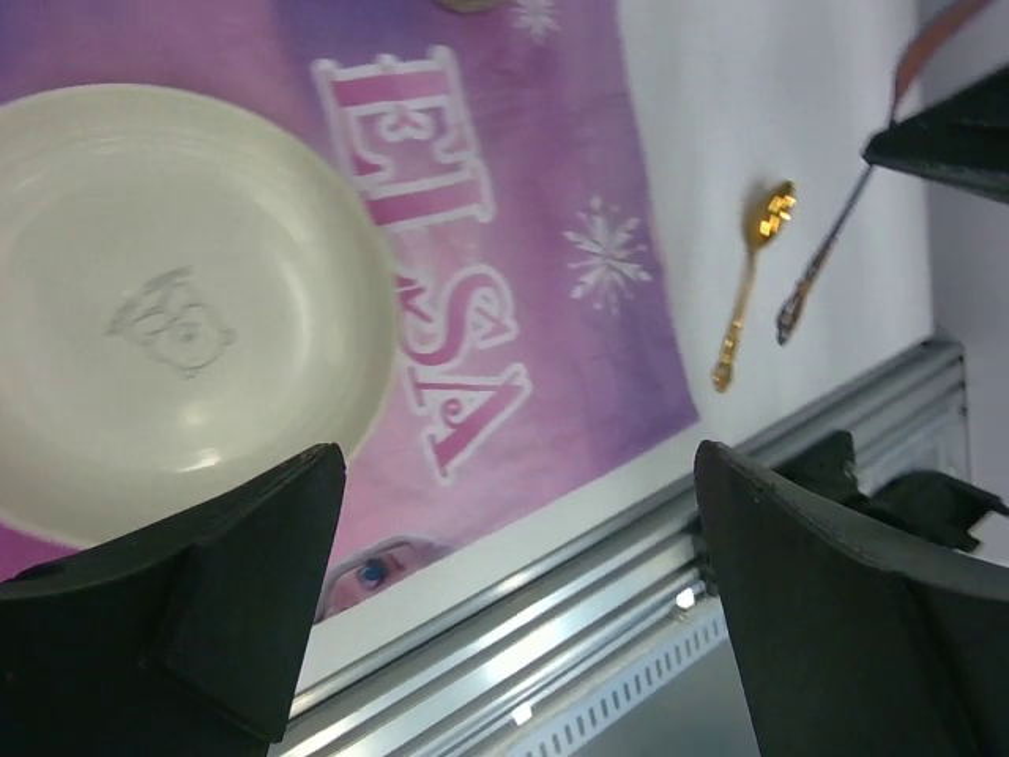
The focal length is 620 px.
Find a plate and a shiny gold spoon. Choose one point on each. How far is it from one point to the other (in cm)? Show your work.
Plate: pixel (197, 308), depth ≈ 28.4 cm
Shiny gold spoon: pixel (765, 221), depth ≈ 46.2 cm
Offset across the image ≈ 34.7 cm
Depth offset = 46.2 - 28.4 = 17.8 cm
Total distance = sqrt(offset across the image^2 + depth offset^2) = sqrt(34.7^2 + 17.8^2) = 39.0 cm
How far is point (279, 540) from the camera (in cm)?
11.1
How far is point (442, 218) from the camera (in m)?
0.337
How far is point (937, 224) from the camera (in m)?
0.606
